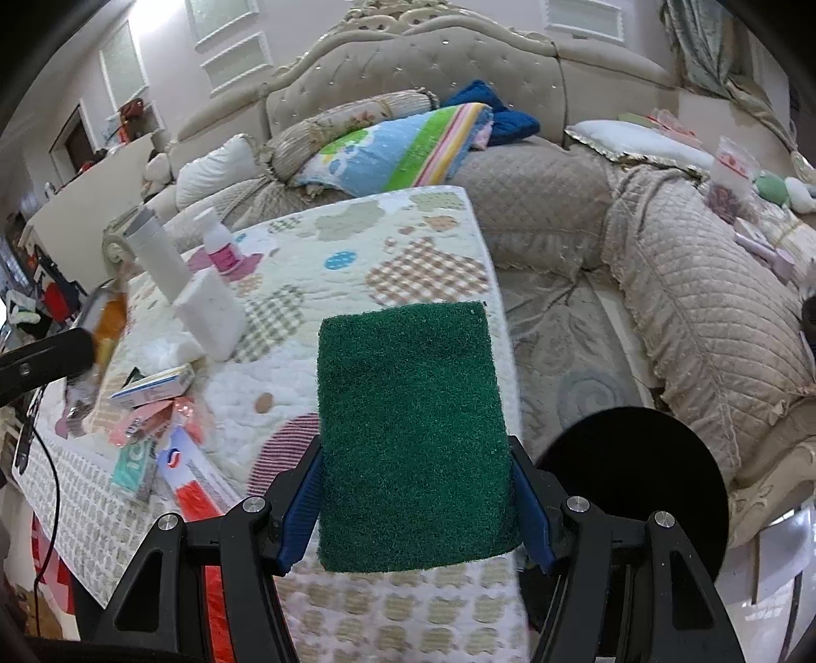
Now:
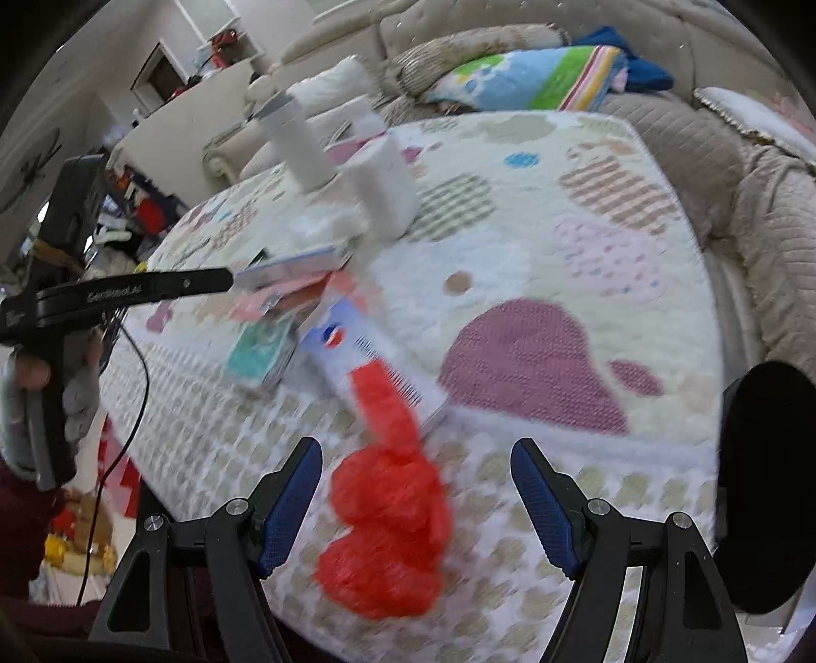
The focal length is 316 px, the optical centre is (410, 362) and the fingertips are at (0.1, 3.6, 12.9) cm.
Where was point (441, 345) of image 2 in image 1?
[249, 462]
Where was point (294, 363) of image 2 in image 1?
[158, 477]
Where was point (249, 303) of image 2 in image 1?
[122, 425]
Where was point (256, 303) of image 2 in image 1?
[125, 426]
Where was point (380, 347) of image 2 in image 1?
[202, 468]
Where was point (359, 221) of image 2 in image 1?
[197, 346]
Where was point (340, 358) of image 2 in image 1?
[178, 477]
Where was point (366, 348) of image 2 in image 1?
[192, 469]
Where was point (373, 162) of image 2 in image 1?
[192, 301]
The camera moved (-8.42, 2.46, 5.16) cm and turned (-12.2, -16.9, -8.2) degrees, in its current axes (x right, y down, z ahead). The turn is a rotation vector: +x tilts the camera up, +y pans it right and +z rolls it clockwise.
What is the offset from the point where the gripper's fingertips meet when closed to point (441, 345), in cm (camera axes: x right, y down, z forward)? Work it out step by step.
In image 1: (249, 462)
Lens distortion: too large to triangulate
Estimated depth ≈ 21.0 cm
Right of the camera = (x - centre x) · depth / focal length = (441 - 410) · 21.0 / 316 = 2.1 cm
Down from the camera = (y - centre y) · depth / focal length = (345 - 362) · 21.0 / 316 = -1.1 cm
Offset = (right, down, depth) - fingertips = (2.1, -1.1, 21.0) - (0.1, 3.6, 12.9) = (2.0, -4.7, 8.1) cm
Between the fingers? no
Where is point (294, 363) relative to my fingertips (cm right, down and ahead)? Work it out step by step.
In image 1: (158, 477)
Lens distortion: too large to triangulate
Estimated depth ≈ 24.8 cm
Right of the camera ≈ -9.6 cm
Down from the camera ≈ 0.1 cm
Offset = (right, down, depth) - fingertips = (-9.6, 0.1, 24.8) - (0.1, 3.6, 12.9) = (-9.7, -3.5, 11.9) cm
Between the fingers? no
